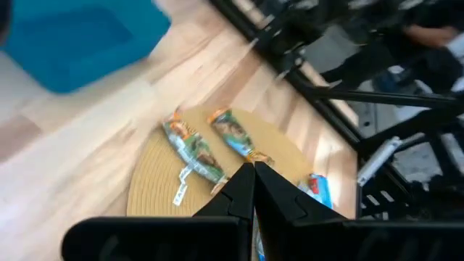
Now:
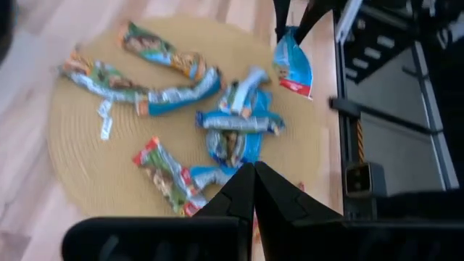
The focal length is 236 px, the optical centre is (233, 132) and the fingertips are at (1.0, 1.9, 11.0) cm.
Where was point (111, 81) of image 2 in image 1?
[199, 153]
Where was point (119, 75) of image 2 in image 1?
[208, 151]
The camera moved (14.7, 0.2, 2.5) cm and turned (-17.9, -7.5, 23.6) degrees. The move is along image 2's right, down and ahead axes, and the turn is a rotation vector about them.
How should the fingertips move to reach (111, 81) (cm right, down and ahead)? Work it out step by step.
Same point in image 1: (199, 153)
Lens distortion: small
Without the rotation = (199, 153) rotated by (17.9, 7.5, -23.6) degrees = (225, 86)
Shift in x = 225 − 111 = 114 px
Pixels from centre = 225 − 233 = -8 px
Depth = (focal length × move right − pixels from centre × move ahead) / shift = (236 × 14.7 − (-8) × 2.5) / 114 = (3469.2 − (-20)) / 114 = 3489.2 / 114 = 30.6 cm
Right of the camera ≈ -16.0 cm
Down from the camera ≈ -6.7 cm
Offset = (right, down, depth) − fingertips = (-16.0, -6.7, 30.6) − (1.0, 1.9, 11.0) = (-17.0, -8.6, 19.6) cm
Between the fingers? no
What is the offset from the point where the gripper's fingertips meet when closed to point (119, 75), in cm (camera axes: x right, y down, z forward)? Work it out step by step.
Same point in image 1: (208, 151)
Lens distortion: small
Without the rotation = (208, 151) rotated by (17.9, 7.5, -23.6) degrees = (233, 81)
Shift in x = 233 − 119 = 114 px
Pixels from centre = 233 − 233 = 0 px
Depth = (focal length × move right − pixels from centre × move ahead) / shift = (236 × 14.7 − 0 × 2.5) / 114 = (3469.2 − 0) / 114 = 3469.2 / 114 = 30.4 cm
Right of the camera = (x − centre x) × depth / focal length = (119 − 233) × 30.4 / 236 = -14.7 cm
Down from the camera = (y − centre y) × depth / focal length = (75 − 132) × 30.4 / 236 = -7.3 cm
Offset = (right, down, depth) − fingertips = (-14.7, -7.3, 30.4) − (1.0, 1.9, 11.0) = (-15.7, -9.2, 19.4) cm
Between the fingers? no
